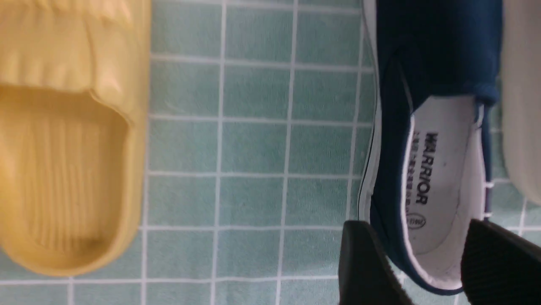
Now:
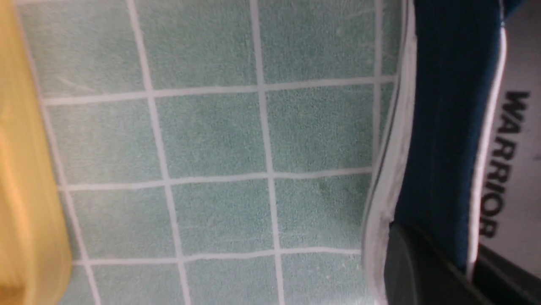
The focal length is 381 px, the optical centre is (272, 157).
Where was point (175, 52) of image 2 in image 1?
[241, 95]
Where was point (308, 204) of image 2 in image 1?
[306, 197]
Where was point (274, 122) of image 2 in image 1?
[293, 143]
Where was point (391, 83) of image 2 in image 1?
[362, 128]
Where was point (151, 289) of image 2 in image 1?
[193, 249]
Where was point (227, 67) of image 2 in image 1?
[270, 107]
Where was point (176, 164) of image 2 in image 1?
[227, 163]
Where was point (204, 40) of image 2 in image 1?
[260, 91]
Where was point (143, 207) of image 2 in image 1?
[199, 190]
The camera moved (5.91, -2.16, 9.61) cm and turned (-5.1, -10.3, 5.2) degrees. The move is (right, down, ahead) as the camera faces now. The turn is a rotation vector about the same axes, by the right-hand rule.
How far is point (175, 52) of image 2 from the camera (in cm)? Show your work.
Same point in image 1: (241, 95)
Lens distortion: small
Corrected for the turn = (241, 95) rotated by (5.1, 10.3, -5.2) degrees = (303, 60)
Disparity in x = 303 - 175 = 128 px
Pixels from centre = 303 - 272 = 31 px
Depth = (focal length × move right - pixels from centre × move ahead) / disparity = (381 × 5.91 - 31 × 9.61) / 128 = (2251.71 - 297.91) / 128 = 1953.8 / 128 = 15.3 cm
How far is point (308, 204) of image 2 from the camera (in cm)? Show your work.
Same point in image 1: (306, 197)
Lens distortion: small
Corrected for the turn = (306, 197) rotated by (5.1, 10.3, -5.2) degrees = (379, 157)
Disparity in x = 379 - 308 = 71 px
Pixels from centre = 379 - 272 = 107 px
Depth = (focal length × move right - pixels from centre × move ahead) / disparity = (381 × 5.91 - 107 × 9.61) / 71 = (2251.71 - 1028.27) / 71 = 1223.44 / 71 = 17.2 cm
